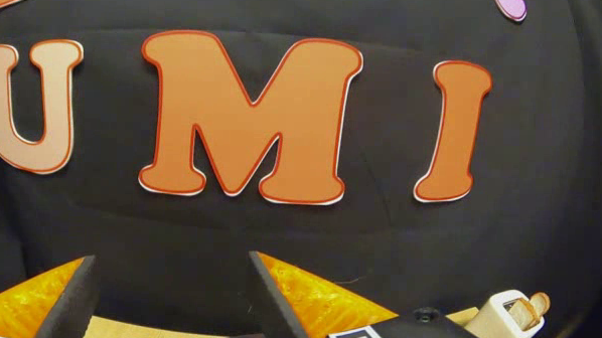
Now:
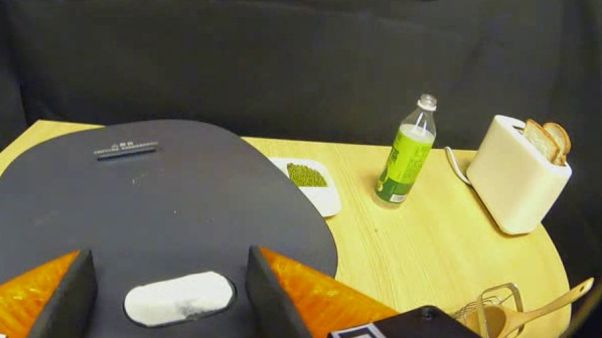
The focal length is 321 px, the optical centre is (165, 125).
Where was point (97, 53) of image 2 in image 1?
[106, 259]
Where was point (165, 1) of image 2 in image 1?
[183, 226]
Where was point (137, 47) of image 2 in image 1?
[149, 263]
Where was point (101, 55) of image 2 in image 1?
[110, 262]
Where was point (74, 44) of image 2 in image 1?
[83, 245]
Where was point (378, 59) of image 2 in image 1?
[391, 270]
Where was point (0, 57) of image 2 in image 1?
[3, 224]
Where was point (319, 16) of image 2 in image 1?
[340, 242]
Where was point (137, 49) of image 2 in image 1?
[149, 264]
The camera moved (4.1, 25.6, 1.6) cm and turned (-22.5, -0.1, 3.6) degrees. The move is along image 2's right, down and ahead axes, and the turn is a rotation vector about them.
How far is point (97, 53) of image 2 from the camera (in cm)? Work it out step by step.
Match in image 1: (106, 259)
Lens distortion: too large to triangulate
Estimated depth ≈ 70.5 cm
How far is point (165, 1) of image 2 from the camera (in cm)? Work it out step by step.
Match in image 1: (183, 226)
Lens distortion: too large to triangulate
Estimated depth ≈ 59.5 cm
